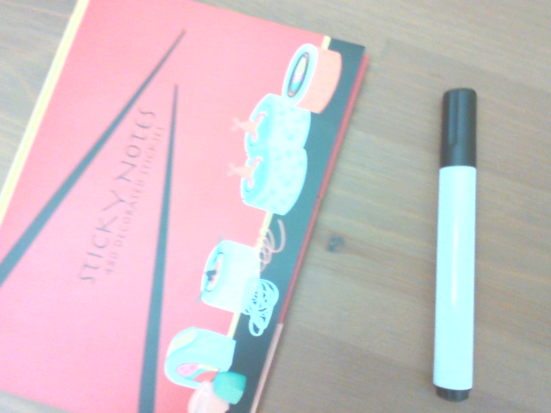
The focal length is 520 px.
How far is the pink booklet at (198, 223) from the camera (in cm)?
22.3
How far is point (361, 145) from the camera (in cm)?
23.4
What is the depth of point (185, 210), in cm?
22.2
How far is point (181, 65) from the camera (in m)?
0.229
